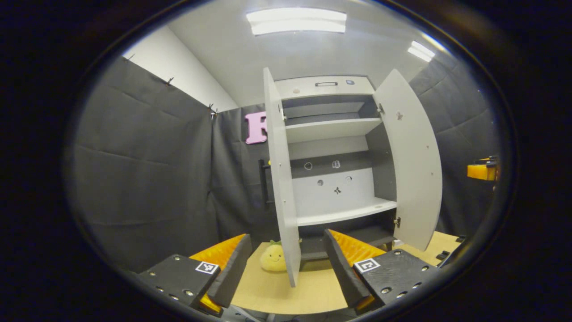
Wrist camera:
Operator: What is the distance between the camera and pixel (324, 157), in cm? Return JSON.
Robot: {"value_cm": 51.9}
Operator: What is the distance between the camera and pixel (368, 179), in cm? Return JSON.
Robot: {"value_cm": 48.6}
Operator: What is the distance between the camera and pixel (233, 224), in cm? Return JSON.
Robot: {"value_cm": 72.8}
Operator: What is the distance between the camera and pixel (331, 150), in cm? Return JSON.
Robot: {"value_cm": 52.1}
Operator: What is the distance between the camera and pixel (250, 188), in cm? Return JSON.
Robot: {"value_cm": 71.1}
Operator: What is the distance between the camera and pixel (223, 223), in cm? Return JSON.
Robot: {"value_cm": 74.1}
